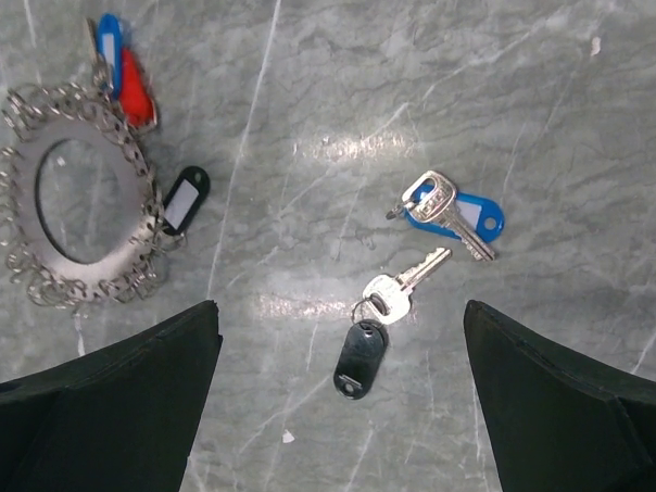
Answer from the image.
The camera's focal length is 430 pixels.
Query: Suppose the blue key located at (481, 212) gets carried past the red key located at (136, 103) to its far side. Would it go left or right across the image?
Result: left
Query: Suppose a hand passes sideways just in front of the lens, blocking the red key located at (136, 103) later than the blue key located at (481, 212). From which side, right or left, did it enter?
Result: right
